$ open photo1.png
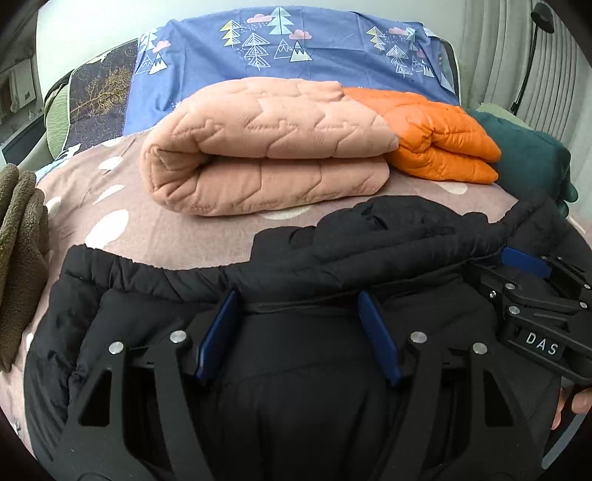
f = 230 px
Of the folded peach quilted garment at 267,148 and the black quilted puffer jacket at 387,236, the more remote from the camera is the folded peach quilted garment.
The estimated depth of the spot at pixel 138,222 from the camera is 19.3 centimeters.
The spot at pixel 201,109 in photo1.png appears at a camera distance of 13.6 centimeters.
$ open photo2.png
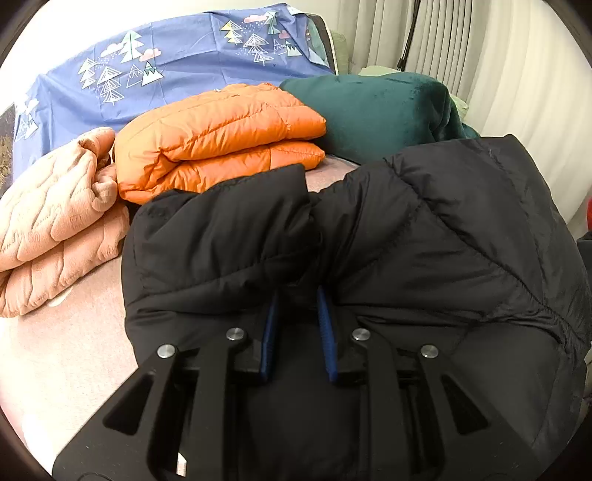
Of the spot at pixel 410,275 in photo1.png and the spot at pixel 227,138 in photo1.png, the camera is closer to the spot at pixel 410,275 in photo1.png.
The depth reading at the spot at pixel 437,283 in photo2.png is 10.0 centimeters.
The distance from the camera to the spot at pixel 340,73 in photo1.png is 70.5 centimeters.
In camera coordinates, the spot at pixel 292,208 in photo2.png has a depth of 10.4 centimeters.
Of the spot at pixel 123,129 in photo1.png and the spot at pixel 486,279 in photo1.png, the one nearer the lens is the spot at pixel 486,279 in photo1.png.
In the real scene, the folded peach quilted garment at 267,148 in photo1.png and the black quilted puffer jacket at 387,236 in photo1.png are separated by 10.3 centimeters, point to point.
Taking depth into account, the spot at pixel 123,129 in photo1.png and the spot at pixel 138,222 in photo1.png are 73.8 centimeters apart.
